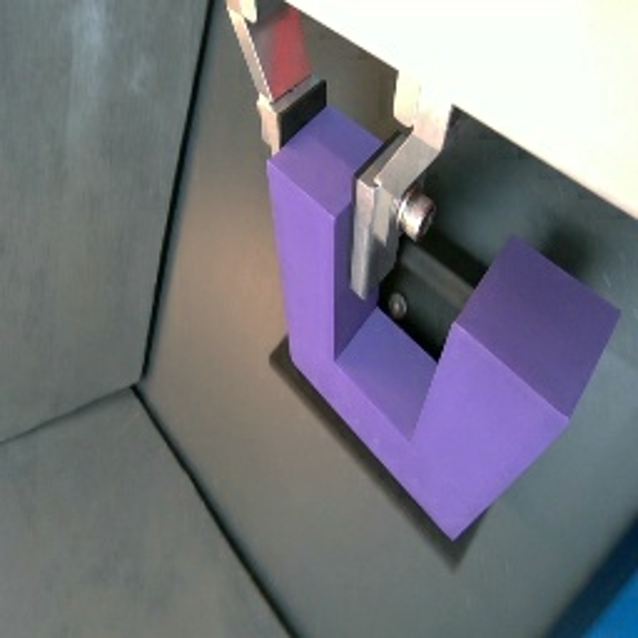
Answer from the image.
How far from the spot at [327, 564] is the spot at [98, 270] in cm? 24.9 centimeters.
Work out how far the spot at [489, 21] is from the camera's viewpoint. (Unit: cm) 6.5 centimeters.
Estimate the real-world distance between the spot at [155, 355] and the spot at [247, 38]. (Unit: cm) 28.2 centimeters.
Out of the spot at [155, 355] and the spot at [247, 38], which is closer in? The spot at [247, 38].
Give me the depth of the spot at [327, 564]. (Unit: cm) 25.9 centimeters.
